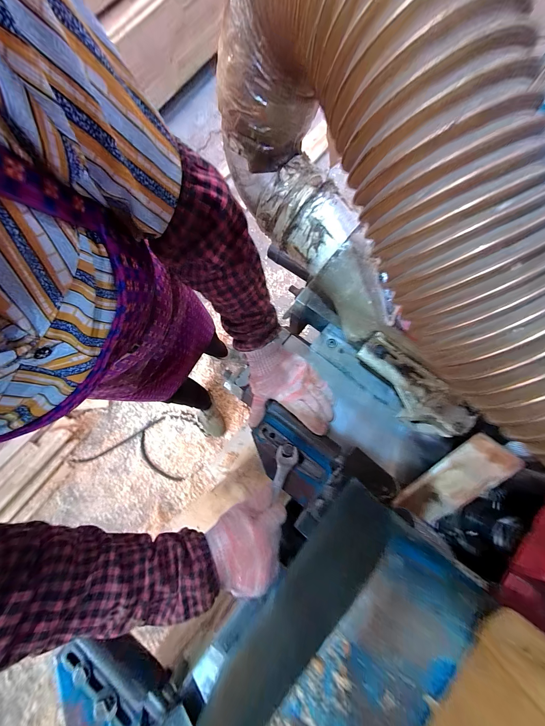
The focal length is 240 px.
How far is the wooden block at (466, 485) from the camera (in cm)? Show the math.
Opposite edges: (411, 516), (505, 447)
Real size ≈ 15.4 cm
Apparent size = √((505 - 411)² + (516 - 447)²) = 117 px
Depth = focal length × real size / apparent size = 240 × 15.4 / 117 = 31.6 cm
